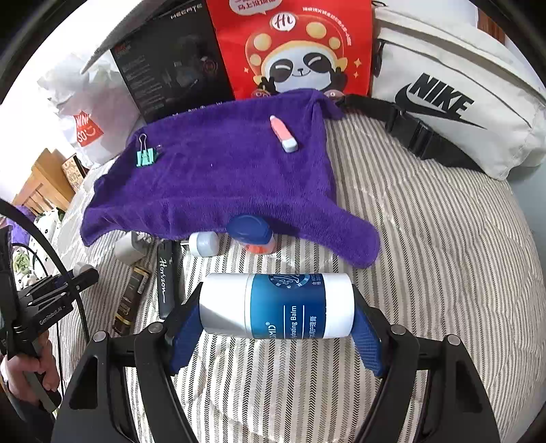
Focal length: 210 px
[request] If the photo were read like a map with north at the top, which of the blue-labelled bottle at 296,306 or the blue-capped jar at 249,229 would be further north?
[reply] the blue-capped jar
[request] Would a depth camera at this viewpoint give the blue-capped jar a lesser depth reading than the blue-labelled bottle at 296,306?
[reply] no
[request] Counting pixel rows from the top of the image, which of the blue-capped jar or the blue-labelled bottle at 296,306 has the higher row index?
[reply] the blue-labelled bottle
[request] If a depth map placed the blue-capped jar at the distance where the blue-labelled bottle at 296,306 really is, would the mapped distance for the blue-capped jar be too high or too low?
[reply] too low
